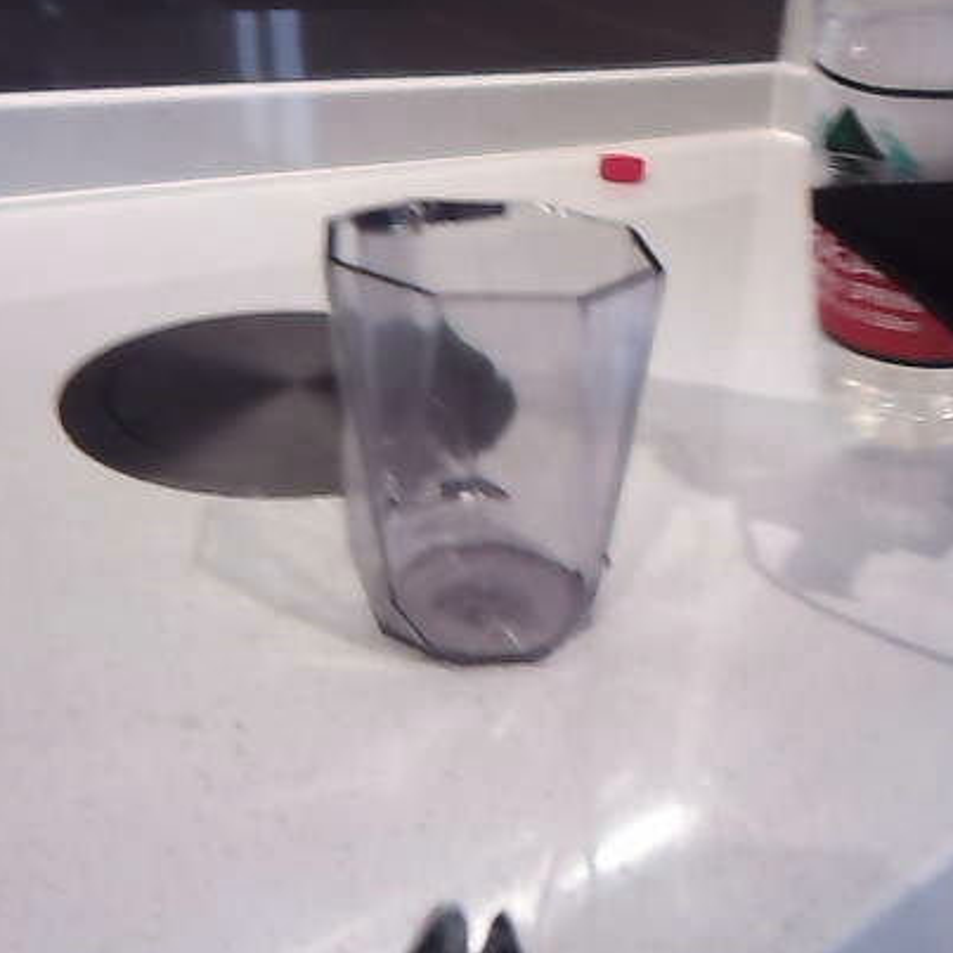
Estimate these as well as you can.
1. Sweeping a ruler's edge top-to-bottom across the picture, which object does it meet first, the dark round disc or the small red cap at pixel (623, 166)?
the small red cap
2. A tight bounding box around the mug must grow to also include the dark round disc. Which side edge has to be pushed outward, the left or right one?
left
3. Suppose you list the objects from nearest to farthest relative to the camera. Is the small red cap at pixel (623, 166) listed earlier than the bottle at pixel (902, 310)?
no
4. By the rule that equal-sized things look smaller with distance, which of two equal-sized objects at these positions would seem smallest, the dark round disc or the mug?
the dark round disc
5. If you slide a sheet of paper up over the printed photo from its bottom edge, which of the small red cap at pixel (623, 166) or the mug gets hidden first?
the mug
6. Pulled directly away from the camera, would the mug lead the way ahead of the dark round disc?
no
